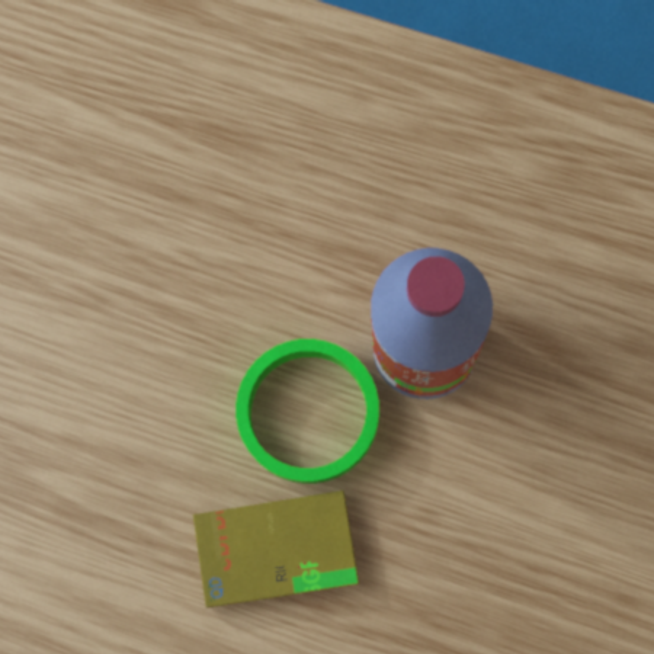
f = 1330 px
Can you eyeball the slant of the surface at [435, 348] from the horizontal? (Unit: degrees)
60
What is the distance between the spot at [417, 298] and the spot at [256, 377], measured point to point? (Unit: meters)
0.190
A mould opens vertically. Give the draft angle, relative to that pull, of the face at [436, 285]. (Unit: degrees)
90
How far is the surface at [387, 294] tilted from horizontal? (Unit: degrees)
60
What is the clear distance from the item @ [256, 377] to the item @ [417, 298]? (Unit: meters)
0.008
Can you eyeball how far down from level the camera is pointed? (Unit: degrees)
78
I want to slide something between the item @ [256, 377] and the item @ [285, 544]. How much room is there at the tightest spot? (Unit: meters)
0.008
